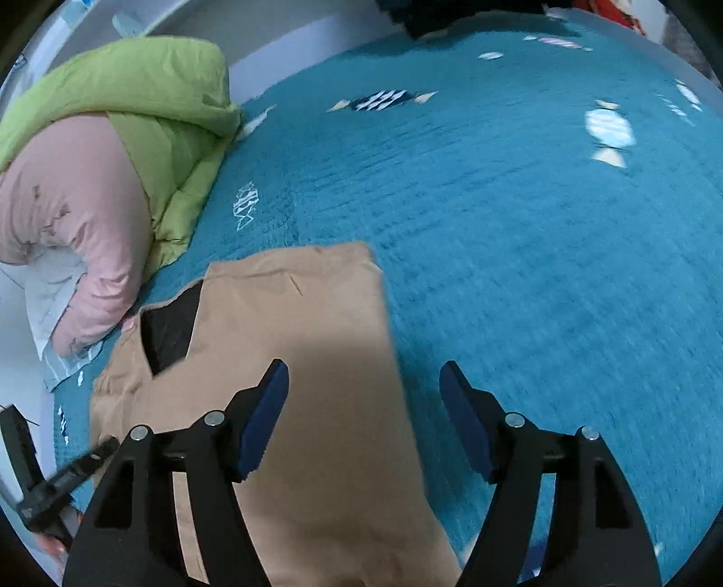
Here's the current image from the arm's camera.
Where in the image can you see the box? The camera can't see the box from here.
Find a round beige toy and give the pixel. I can't spot any round beige toy.
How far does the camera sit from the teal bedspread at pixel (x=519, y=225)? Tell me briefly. Somewhere near 18.4 cm.
